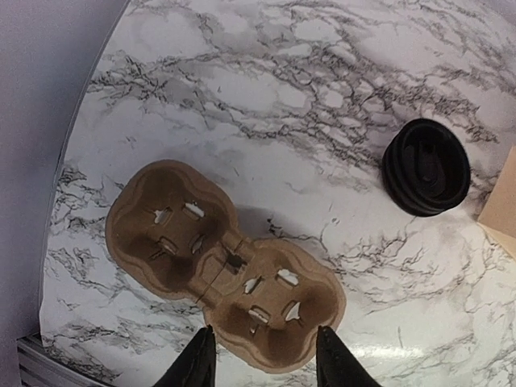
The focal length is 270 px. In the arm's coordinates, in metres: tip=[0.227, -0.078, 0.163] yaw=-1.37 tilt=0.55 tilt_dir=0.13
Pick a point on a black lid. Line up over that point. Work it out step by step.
Black lid: pixel (425, 164)
Going straight down, the gripper lands at: (258, 276)
Error right in the image ≈ 0.163 m
Error up in the image ≈ 0.099 m
Image right, in the arm's axes = (cos(yaw), sin(yaw)) = (cos(-1.37), sin(-1.37)) = (0.199, -0.980)
Image up, in the arm's axes = (-sin(yaw), cos(yaw)) = (0.980, 0.199)
Move = error right * image right + error up * image up = 0.163 * (0.199, -0.980) + 0.099 * (0.980, 0.199) = (0.129, -0.140) m
Goal = tip + move = (0.227, -0.078) + (0.129, -0.140) = (0.356, -0.218) m
Length of the move = sqrt(0.129^2 + (-0.140)^2) = 0.190 m
Lined up before moving (within 0.02 m)? 0.190 >= 0.02, so no
